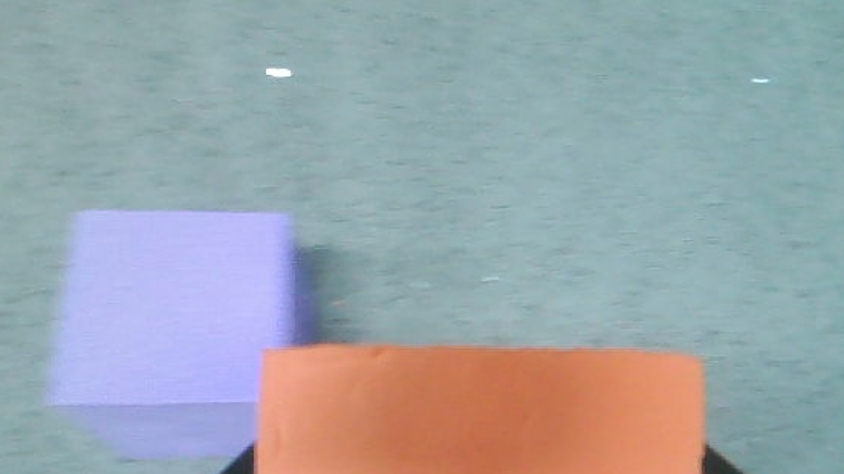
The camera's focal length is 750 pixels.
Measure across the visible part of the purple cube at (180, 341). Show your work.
Real size ≈ 7.9 cm
Endpoints: (178, 455), (183, 211)
Apparent size = √((183 - 178)² + (455 - 211)²) = 244 px
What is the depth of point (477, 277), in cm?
29.4
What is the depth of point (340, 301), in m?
0.283
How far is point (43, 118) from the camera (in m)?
0.306
